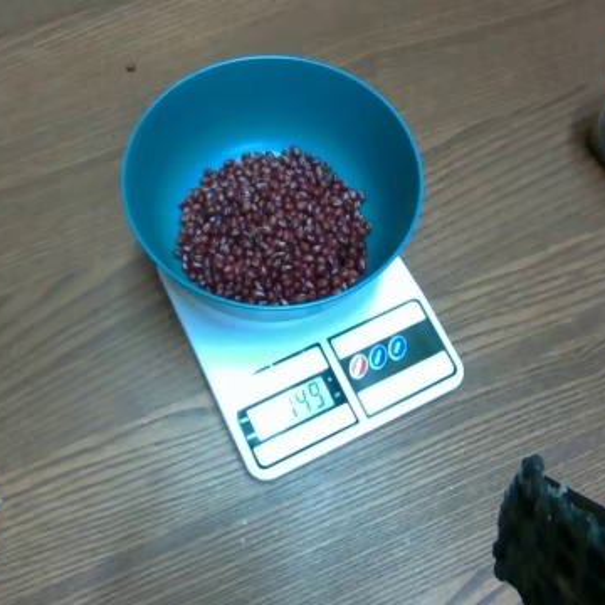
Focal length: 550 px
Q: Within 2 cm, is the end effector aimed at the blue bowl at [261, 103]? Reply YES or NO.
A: NO
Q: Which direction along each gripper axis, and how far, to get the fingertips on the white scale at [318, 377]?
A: Move 4.2 cm right, 12.0 cm down and 21.8 cm forward.
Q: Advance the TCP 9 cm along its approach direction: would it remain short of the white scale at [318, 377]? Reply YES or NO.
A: YES
